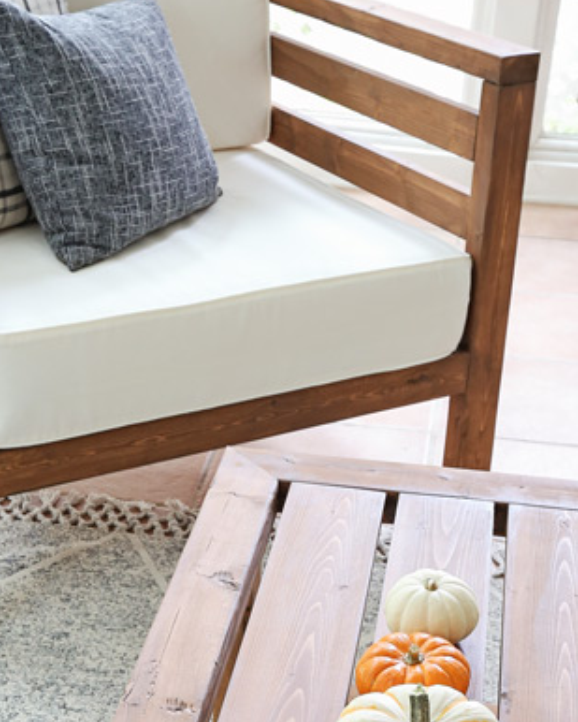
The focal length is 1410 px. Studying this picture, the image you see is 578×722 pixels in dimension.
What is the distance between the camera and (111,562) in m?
1.98

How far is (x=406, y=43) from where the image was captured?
80.0 inches

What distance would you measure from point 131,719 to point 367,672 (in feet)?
0.68

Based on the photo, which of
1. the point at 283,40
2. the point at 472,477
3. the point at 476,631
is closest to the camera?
the point at 476,631

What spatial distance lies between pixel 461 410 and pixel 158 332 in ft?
1.81

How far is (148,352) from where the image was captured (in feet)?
5.67

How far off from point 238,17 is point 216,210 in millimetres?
378

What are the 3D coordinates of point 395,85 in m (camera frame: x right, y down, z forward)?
(0.15, -0.39, 2.06)

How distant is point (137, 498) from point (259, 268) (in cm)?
49

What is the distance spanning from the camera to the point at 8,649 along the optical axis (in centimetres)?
177

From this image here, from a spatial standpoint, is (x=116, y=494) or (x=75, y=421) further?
(x=116, y=494)

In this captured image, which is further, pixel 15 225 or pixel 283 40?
pixel 283 40

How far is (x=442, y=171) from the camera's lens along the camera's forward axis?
342 cm

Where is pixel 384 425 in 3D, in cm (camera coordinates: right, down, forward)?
(16, 11, 242)

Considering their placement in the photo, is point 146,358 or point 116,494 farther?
point 116,494

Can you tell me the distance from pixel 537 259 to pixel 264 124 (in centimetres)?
101

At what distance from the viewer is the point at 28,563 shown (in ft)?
6.42

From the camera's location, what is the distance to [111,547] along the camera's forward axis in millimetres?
2014

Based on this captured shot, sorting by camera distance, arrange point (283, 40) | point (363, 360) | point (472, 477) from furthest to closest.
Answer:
point (283, 40) → point (363, 360) → point (472, 477)

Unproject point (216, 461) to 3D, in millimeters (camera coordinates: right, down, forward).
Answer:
(-117, 160, 2253)

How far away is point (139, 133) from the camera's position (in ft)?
6.10

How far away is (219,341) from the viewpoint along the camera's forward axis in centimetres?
178

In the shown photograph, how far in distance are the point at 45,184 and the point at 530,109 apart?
0.65m
